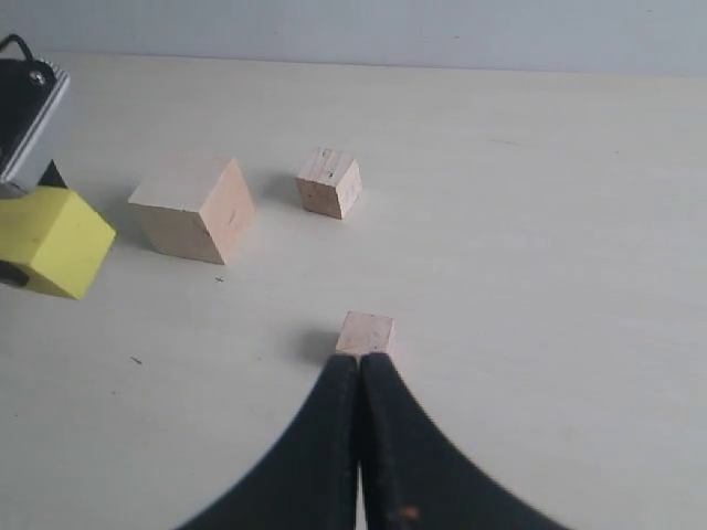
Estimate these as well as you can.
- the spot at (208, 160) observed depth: 0.539m.
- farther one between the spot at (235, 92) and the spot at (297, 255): The spot at (235, 92).
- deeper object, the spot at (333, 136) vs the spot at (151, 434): The spot at (333, 136).
